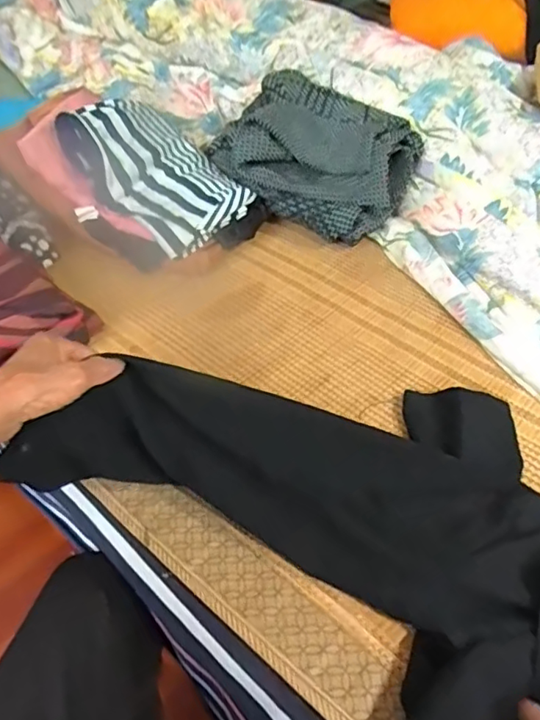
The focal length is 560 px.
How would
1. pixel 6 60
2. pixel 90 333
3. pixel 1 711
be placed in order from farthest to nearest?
pixel 6 60
pixel 90 333
pixel 1 711

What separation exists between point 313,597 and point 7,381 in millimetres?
274

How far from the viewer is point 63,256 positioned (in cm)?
71.5

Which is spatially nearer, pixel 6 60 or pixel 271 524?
pixel 271 524

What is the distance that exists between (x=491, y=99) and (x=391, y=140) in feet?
0.620

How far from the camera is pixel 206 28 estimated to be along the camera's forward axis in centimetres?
93.1

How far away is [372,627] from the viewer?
1.361 ft

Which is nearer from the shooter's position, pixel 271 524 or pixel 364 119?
pixel 271 524

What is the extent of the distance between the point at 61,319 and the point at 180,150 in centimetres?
29.3

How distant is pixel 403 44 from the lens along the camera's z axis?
0.859 m

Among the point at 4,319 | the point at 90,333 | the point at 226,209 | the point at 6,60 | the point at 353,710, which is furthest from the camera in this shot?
the point at 6,60

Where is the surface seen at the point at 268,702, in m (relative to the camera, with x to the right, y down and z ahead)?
(-0.001, 0.237, 0.391)

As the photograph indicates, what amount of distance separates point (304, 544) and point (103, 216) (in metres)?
0.480

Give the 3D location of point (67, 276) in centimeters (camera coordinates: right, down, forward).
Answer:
(-25.1, -10.4, 70.0)

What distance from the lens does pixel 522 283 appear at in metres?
0.644

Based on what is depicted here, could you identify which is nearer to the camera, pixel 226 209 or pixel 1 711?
pixel 1 711

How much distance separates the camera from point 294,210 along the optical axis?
751mm

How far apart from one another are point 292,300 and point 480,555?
0.370 metres

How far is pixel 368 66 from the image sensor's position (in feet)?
2.781

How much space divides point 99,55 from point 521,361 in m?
0.837

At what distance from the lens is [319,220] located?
2.444 ft

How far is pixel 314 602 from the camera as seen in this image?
0.424 meters

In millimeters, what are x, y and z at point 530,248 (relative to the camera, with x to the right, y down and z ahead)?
(317, -135, 686)
